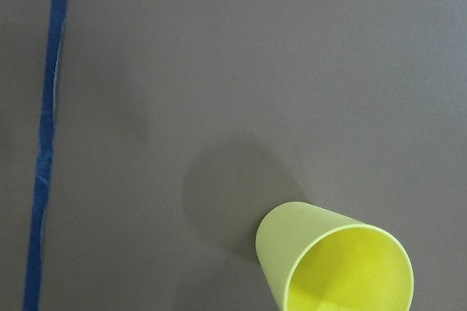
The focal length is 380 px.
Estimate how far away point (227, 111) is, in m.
0.268
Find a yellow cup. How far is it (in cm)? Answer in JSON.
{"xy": [330, 264], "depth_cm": 26.9}
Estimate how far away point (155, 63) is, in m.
0.256
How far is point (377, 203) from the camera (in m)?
0.295
